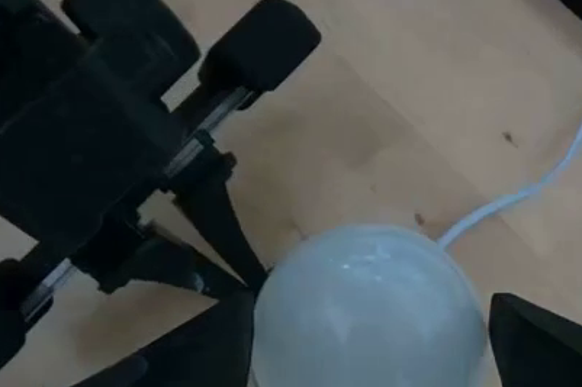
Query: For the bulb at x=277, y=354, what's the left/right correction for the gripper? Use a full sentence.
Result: With respect to the gripper tips, the lateral displacement of the bulb at x=277, y=354 is 2.2 cm left.
